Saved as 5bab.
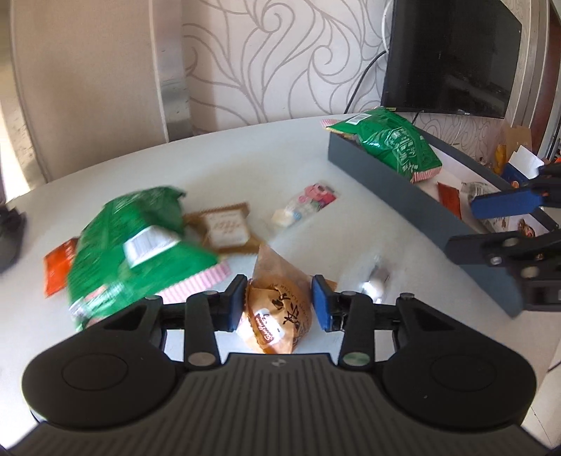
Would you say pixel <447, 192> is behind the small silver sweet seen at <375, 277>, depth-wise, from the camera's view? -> yes
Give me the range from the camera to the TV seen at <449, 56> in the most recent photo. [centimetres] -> roughly 53.4 cm
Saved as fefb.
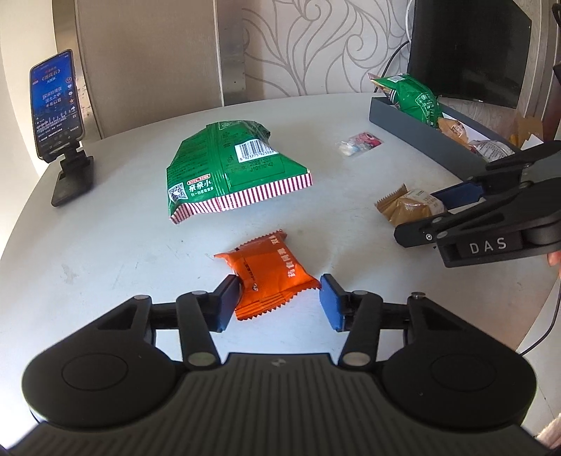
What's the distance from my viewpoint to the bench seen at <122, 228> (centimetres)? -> roughly 21.5 cm
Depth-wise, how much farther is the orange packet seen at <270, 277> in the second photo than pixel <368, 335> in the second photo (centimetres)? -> roughly 7.5 cm
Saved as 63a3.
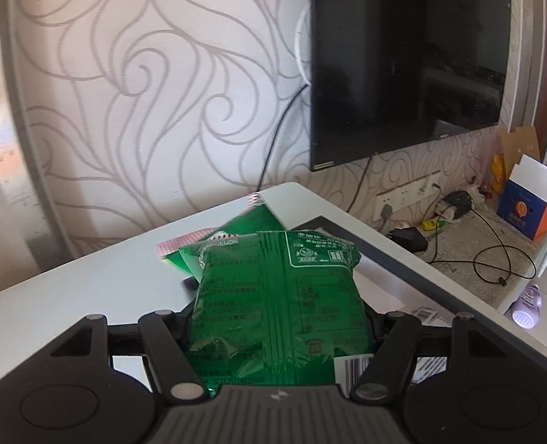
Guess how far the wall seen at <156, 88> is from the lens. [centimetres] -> roughly 43.1 cm
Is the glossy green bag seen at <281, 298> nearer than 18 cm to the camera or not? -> yes
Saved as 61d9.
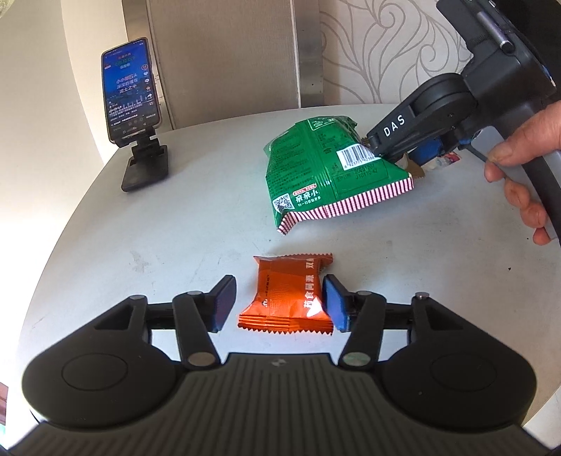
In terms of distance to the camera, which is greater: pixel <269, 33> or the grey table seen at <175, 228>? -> pixel <269, 33>
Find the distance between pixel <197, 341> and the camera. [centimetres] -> roughly 6.9 cm
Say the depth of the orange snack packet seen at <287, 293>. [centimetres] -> roughly 14.6 cm
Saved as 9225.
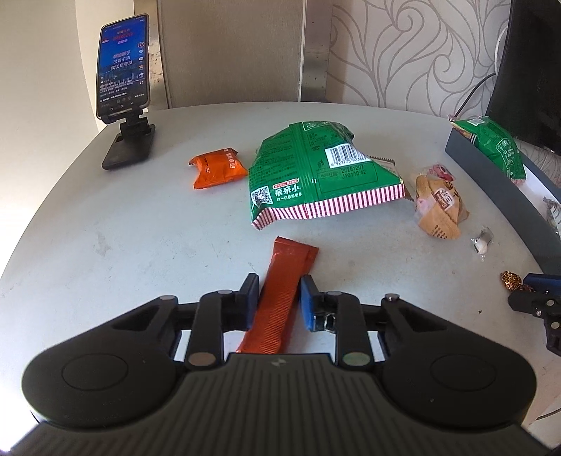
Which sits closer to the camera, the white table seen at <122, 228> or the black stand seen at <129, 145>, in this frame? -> the white table
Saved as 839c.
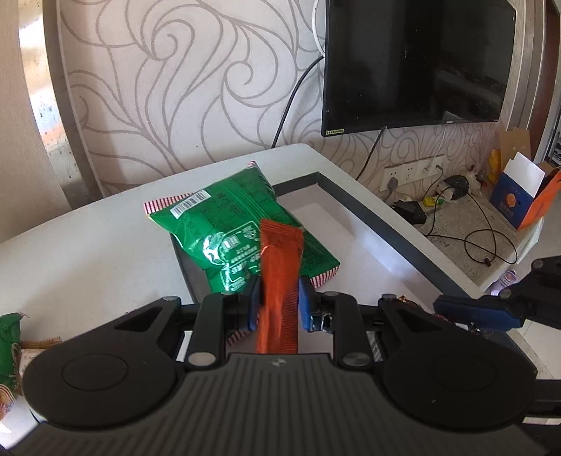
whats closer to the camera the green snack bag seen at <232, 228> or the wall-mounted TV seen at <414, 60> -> the green snack bag
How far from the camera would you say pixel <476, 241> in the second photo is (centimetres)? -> roughly 10.0 cm
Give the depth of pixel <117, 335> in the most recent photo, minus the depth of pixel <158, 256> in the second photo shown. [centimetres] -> -13.0 cm
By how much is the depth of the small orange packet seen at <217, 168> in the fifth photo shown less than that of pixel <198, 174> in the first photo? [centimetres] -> 7.2 cm
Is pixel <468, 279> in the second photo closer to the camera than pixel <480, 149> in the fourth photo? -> yes
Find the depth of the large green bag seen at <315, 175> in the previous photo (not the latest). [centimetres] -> roughly 17.9 cm
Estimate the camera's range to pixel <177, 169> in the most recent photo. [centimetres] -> roughly 48.7 cm
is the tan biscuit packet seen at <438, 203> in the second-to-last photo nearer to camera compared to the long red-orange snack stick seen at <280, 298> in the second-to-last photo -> no
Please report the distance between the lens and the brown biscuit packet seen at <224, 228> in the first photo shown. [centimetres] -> roughly 19.8 cm
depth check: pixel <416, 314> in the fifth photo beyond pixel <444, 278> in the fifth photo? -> no
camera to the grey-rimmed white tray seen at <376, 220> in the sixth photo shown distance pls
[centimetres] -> roughly 23.0 cm
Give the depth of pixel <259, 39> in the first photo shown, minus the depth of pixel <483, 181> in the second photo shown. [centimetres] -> 28.6 cm
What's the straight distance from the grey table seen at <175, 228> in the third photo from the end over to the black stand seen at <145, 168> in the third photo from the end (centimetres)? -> roughly 14.7 cm
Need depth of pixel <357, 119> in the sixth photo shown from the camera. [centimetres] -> roughly 49.2 cm
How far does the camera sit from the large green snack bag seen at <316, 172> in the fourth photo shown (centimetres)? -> roughly 19.1 cm
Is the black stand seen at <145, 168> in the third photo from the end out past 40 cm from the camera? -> no
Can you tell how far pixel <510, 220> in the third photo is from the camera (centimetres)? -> roughly 100.9 cm
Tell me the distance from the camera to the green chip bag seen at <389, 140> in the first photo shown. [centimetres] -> roughly 26.3 cm
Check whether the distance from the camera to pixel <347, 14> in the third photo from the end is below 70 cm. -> yes
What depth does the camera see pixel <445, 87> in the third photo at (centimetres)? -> roughly 67.1 cm
